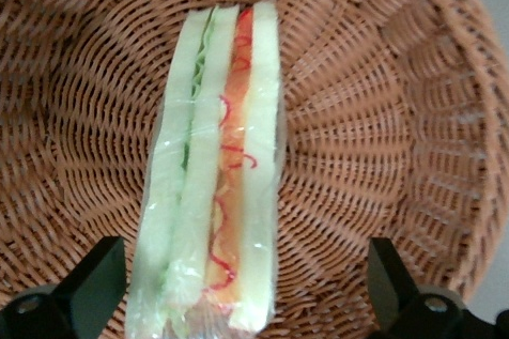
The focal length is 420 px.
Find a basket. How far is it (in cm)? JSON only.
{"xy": [406, 107], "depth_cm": 23.9}
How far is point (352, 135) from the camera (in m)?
0.237
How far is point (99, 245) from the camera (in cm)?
13.9
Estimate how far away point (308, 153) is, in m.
0.240
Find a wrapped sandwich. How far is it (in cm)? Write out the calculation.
Position in the image: (215, 182)
Edges: (147, 178), (278, 187)
Span in pixels = √((278 - 147)² + (187 - 178)²) = 131 px
Real span ≈ 5.1 cm
Depth = focal length · real span / span in pixels = 420 · 5.1 / 131 = 16.4 cm
